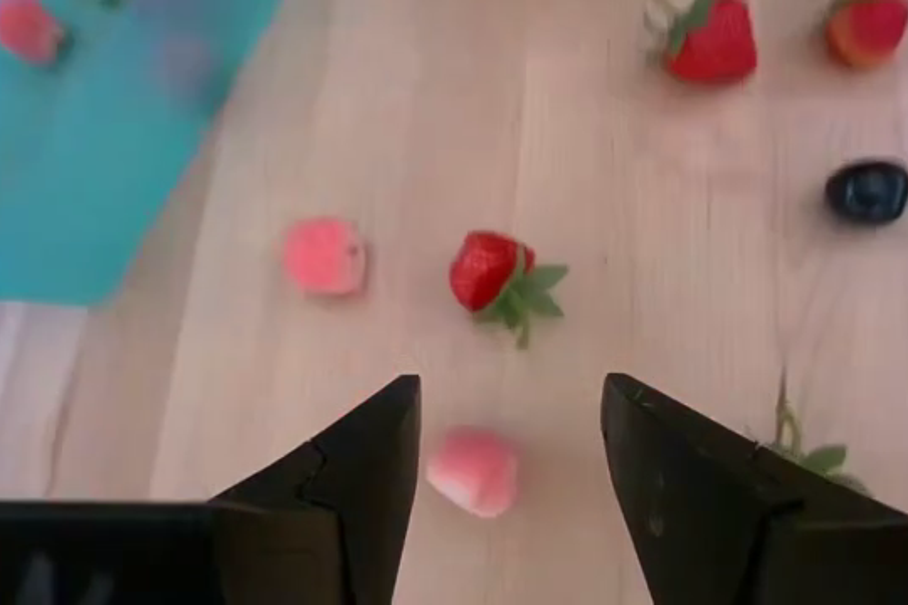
left-right and up-down from the tool axis to the pink berry located at [473, 461] - left: 3 mm; down: 52 mm
claw tip to the red strawberry located at [500, 284] distance - 83 mm
forward TCP travel left to the pink berry located at [473, 461] - 53 mm
